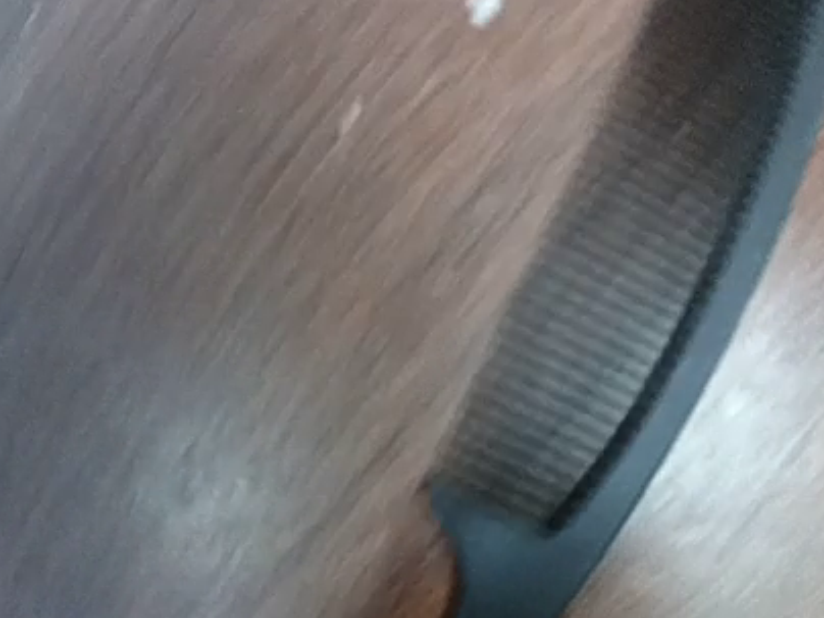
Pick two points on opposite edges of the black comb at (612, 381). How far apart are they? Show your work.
Physical size ≈ 2.8 cm
Endpoints: (498, 327), (688, 417)
Size in the image = √((688 - 498)² + (417 - 327)²) = 210 px
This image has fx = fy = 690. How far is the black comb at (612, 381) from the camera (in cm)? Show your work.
Distance from the camera = focal length × physical size / size in the image = 690 × 2.8 / 210 = 9.2 cm
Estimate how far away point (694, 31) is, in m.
0.080
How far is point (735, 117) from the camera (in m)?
0.082
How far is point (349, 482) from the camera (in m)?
0.090
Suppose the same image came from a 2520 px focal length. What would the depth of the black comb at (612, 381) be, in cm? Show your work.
Distance from the camera = focal length × physical size / size in the image = 2520 × 2.8 / 210 = 33.6 cm
